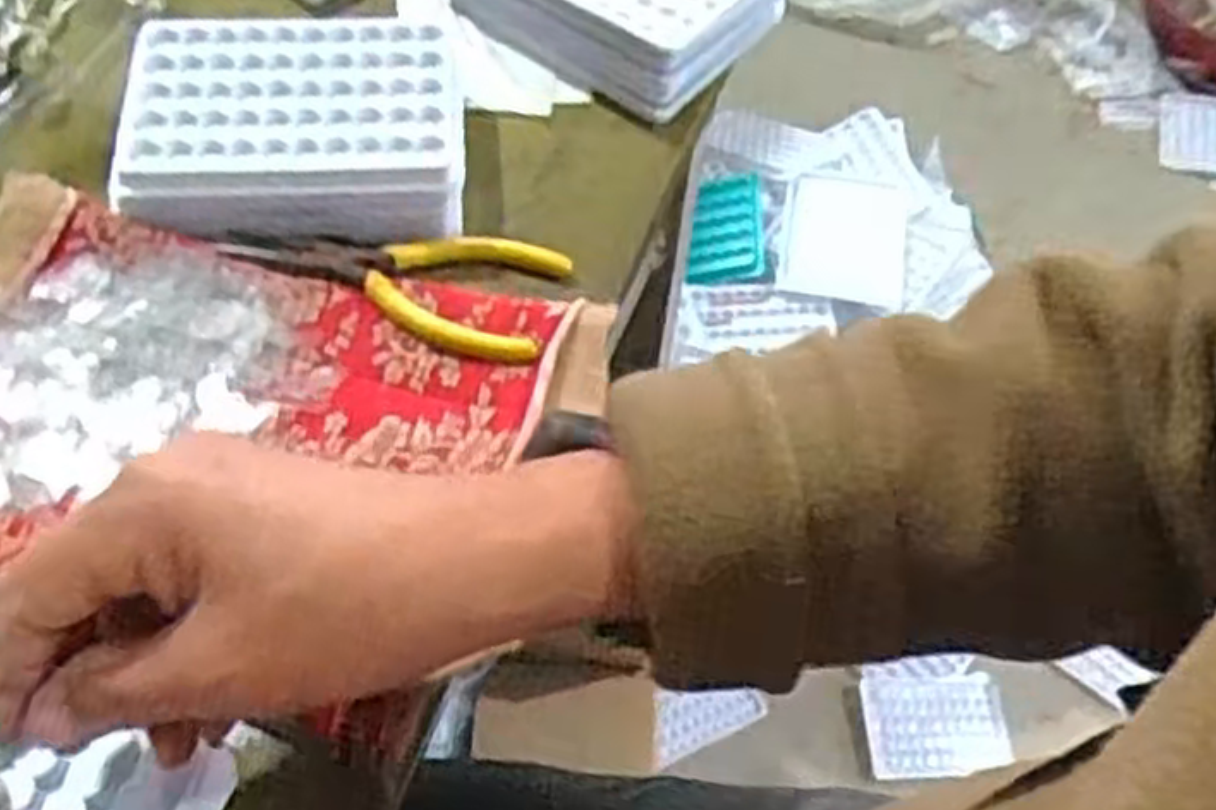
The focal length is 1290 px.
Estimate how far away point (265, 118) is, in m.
0.481
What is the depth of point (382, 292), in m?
0.465
